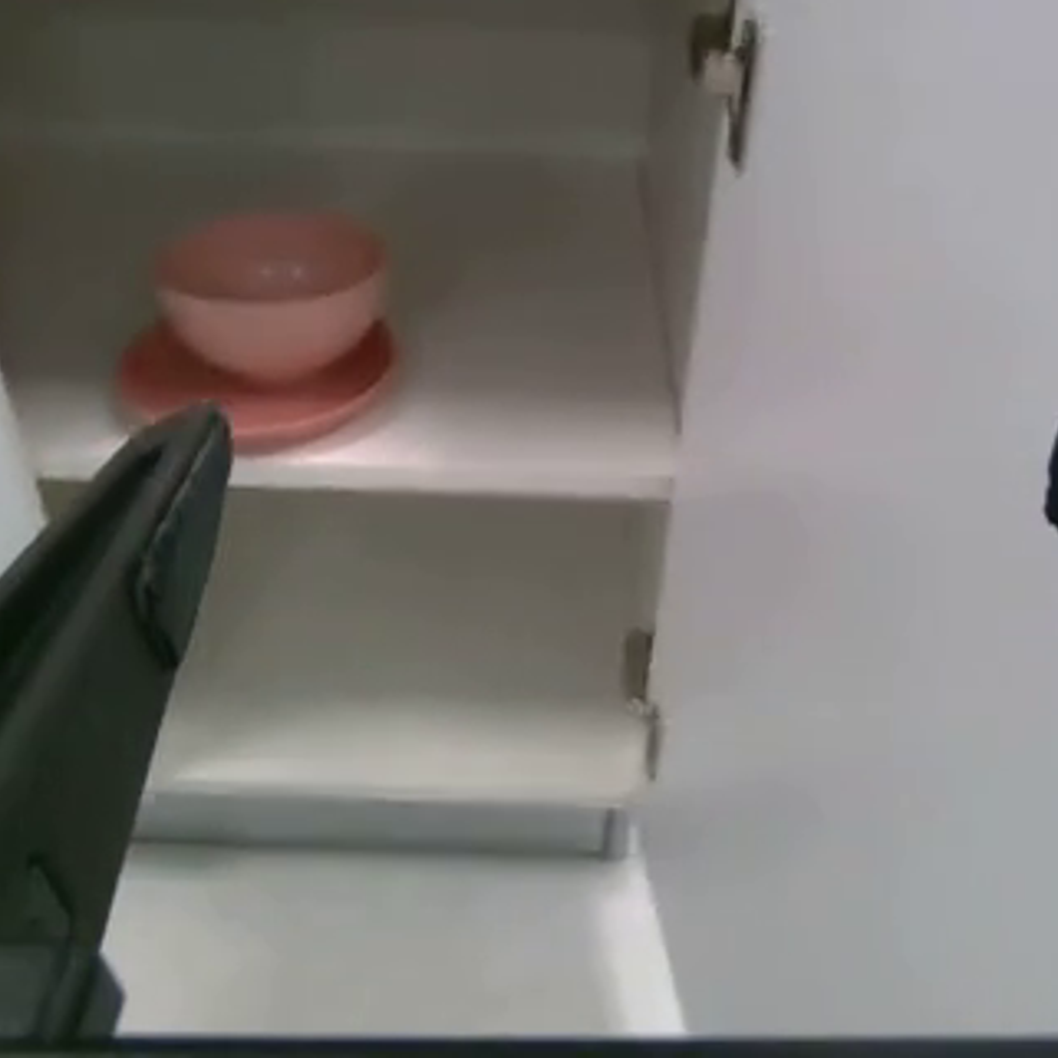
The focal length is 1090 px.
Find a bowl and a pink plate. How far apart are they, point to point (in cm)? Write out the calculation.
Bowl: at (258, 271), depth ~ 70.4 cm
Pink plate: at (288, 413), depth ~ 62.4 cm
Gap in the image plane ~ 10.5 cm
Depth gap = 70.4 - 62.4 = 8.0 cm
Distance = sqrt(gap in the image plane**2 + depth gap**2) = sqrt(10.5**2 + 8.0**2) = 13.2 cm
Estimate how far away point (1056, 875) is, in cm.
28.4
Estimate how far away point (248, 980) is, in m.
0.783
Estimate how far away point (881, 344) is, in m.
0.357
